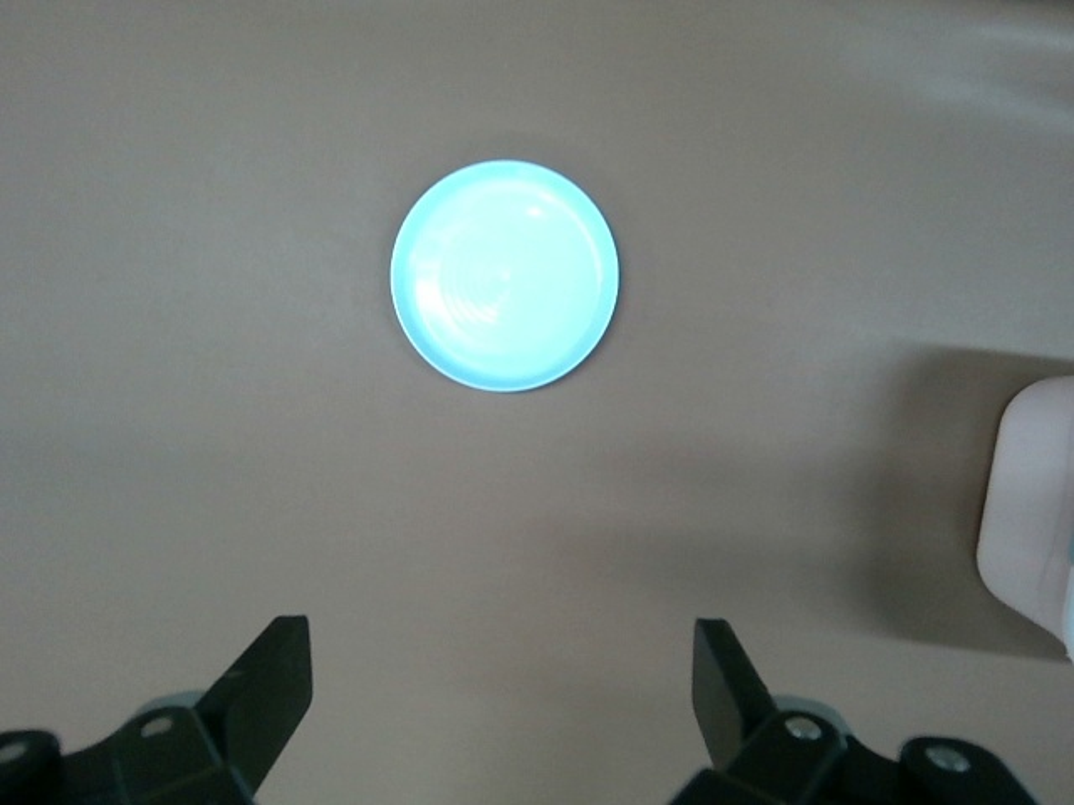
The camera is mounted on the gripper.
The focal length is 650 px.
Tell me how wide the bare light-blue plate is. About 0.187 m.
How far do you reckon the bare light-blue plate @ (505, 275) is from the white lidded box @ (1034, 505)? About 0.440 m.
